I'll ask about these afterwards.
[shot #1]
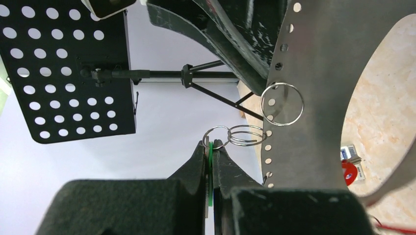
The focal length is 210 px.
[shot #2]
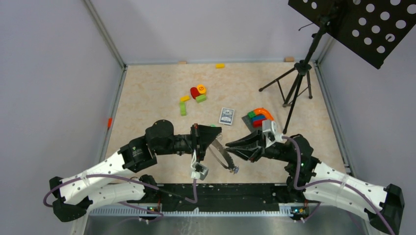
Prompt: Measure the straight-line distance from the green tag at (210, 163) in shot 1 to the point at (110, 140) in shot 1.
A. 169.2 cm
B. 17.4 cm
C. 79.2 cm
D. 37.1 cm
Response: C.

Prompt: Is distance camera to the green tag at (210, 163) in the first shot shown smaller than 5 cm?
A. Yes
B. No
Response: B.

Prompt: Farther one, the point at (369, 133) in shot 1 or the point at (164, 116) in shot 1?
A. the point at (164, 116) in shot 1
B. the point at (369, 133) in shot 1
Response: A.

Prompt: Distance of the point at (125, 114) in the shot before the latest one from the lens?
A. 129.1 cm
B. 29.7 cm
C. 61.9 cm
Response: C.

